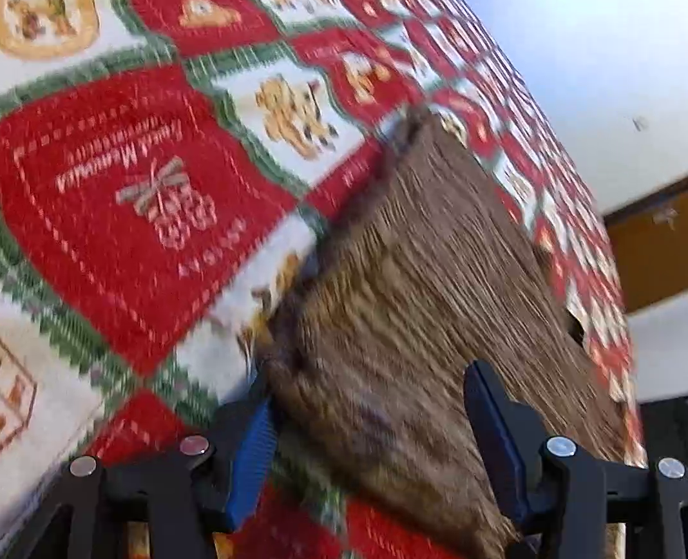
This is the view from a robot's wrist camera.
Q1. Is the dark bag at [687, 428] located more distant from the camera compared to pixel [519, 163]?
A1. Yes.

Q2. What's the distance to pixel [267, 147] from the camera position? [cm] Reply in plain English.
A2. From the viewpoint of this photo, pixel [267, 147] is 16.2 cm away.

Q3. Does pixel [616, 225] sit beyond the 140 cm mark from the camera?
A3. Yes.

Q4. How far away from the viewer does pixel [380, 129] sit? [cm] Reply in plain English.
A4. The camera is separated from pixel [380, 129] by 24.2 cm.

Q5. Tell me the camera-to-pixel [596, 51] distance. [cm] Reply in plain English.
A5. The camera sees pixel [596, 51] at a depth of 156.4 cm.

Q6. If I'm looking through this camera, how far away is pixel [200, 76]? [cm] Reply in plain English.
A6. Pixel [200, 76] has a depth from the camera of 14.4 cm.

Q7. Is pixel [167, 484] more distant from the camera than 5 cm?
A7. Yes.

